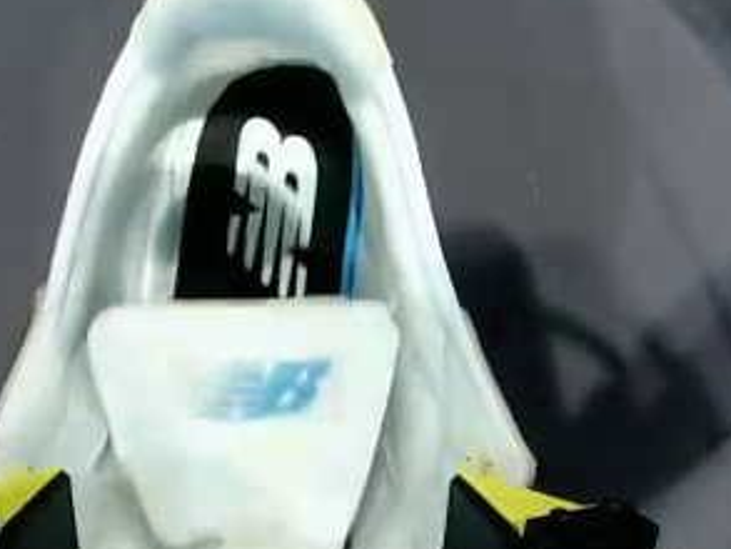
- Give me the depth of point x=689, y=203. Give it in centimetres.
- About 25.1cm
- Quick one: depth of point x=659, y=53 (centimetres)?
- About 25.1cm
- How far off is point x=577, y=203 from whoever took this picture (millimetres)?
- About 234mm
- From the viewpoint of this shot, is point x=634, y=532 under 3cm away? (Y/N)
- N
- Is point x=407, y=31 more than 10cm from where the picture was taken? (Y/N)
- Y
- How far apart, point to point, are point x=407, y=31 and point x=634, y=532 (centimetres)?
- About 21.1cm
